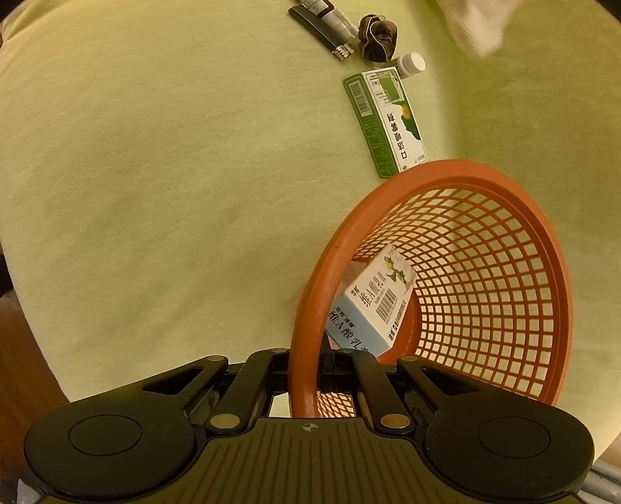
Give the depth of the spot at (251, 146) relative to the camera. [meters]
Looks like 0.206 metres.
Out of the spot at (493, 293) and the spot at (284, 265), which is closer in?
The spot at (493, 293), I think.
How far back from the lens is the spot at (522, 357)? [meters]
0.160 metres or so.
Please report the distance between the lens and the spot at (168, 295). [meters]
Around 0.195 metres.
